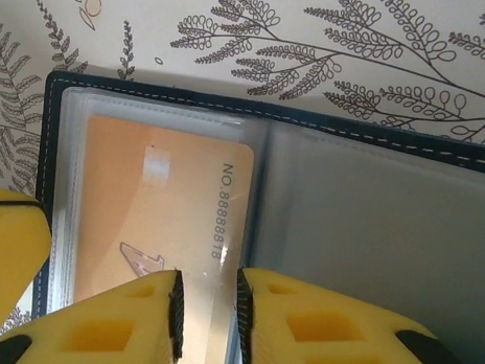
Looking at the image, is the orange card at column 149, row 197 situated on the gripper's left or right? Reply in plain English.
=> The lateral correction needed for the orange card at column 149, row 197 is to the left.
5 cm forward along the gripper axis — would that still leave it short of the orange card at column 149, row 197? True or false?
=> false
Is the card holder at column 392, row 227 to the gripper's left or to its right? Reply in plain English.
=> The side of the gripper that the card holder at column 392, row 227 is on is the right.
